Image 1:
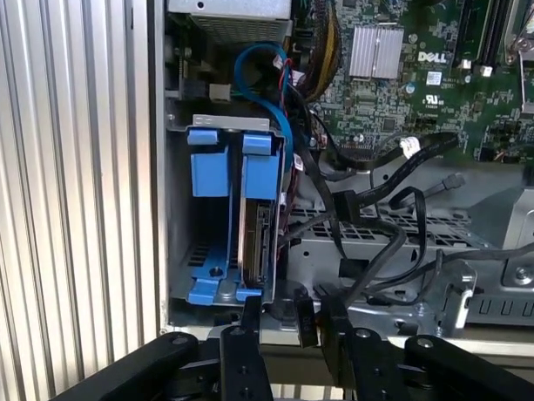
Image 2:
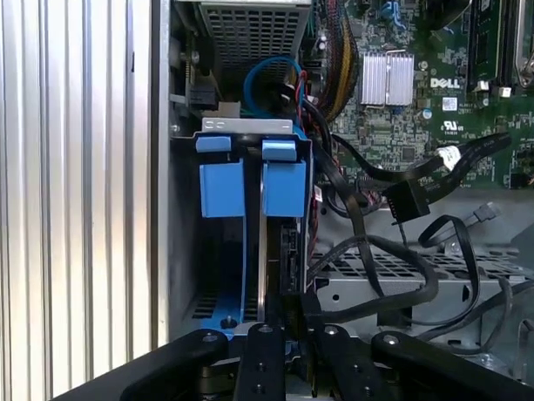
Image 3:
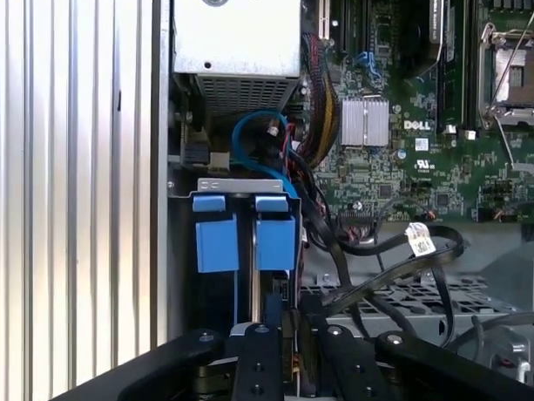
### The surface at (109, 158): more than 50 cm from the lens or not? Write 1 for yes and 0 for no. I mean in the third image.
0

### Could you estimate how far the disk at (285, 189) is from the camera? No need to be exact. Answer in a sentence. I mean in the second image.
From where the picture was taken, the disk at (285, 189) is about 17 cm away.

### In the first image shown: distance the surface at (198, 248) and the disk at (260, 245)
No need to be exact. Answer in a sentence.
The 3D distance between the surface at (198, 248) and the disk at (260, 245) comes to 10 cm.

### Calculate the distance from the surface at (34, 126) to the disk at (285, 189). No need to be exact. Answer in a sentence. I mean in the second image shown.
The segment joining the surface at (34, 126) and the disk at (285, 189) has a length of 28 cm.

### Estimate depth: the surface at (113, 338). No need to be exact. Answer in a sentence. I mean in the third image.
The surface at (113, 338) appears at a camera distance of 33 cm.

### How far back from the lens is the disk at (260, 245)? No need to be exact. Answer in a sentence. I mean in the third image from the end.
In camera coordinates, the disk at (260, 245) has a depth of 22 cm.

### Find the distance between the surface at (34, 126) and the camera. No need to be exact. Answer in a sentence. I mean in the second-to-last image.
The surface at (34, 126) lies at roughly 32 cm from the camera.

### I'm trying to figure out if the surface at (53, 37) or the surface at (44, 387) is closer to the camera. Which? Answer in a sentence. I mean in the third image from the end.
Of the surface at (53, 37) and the surface at (44, 387), nearest the camera position is the surface at (53, 37).

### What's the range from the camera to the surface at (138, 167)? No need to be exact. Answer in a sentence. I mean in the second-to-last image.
The z-distance from the camera to the surface at (138, 167) is 32 cm.

